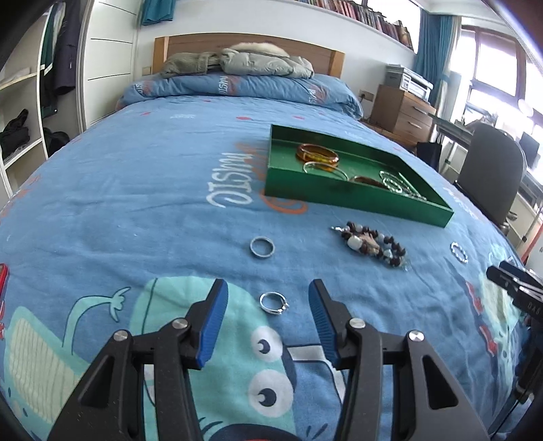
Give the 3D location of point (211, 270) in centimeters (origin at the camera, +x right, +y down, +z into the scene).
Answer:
(-4.3, 3.2, 15.1)

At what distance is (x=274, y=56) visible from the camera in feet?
3.386

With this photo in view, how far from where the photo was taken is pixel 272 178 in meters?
0.217

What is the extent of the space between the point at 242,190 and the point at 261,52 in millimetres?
1317

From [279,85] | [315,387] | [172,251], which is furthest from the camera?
[279,85]

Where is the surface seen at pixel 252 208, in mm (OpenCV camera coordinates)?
(-16, -21, 210)

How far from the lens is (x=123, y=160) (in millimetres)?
273

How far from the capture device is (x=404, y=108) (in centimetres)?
126.9

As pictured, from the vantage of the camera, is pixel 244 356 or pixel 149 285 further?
pixel 149 285

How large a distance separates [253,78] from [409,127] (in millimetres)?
1416

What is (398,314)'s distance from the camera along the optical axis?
0.458 feet

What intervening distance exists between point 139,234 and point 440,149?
6.763 ft

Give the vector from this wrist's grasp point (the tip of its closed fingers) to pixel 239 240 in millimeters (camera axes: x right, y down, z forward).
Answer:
(-25, -24, 47)

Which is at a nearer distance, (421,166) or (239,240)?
(239,240)

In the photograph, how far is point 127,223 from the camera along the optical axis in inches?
6.70

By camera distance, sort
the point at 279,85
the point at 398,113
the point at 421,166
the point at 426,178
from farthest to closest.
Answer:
the point at 398,113
the point at 279,85
the point at 421,166
the point at 426,178

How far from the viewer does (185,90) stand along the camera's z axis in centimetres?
94.2

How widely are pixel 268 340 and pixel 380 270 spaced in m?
0.122

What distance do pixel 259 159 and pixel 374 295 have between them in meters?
0.247

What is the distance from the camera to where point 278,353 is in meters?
0.114

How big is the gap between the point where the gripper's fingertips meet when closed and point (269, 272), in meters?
0.028

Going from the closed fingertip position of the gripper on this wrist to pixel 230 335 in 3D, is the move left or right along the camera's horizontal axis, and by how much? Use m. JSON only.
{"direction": "left", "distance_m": 0.024}

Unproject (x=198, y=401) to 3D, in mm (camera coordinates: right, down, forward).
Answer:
(-41, 100, 85)

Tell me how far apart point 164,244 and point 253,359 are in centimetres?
11.5

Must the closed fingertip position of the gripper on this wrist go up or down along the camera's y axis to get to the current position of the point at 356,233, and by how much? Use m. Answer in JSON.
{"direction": "up", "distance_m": 0.029}

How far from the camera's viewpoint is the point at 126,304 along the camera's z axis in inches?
4.60

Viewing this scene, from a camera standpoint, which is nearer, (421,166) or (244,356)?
(244,356)
